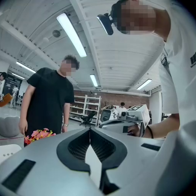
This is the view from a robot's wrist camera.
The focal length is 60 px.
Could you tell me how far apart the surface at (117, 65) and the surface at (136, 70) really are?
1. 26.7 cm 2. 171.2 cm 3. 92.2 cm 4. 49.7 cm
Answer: 3.
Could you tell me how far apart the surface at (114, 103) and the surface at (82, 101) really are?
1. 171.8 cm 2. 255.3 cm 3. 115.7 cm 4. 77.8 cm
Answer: 2.
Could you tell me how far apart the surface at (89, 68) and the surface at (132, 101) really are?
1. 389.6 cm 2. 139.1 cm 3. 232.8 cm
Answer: 1.
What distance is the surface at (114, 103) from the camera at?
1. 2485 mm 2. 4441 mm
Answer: 2.
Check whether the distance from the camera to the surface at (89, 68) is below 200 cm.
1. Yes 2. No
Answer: 2.
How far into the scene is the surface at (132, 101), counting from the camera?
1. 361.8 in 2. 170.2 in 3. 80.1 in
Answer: 2.
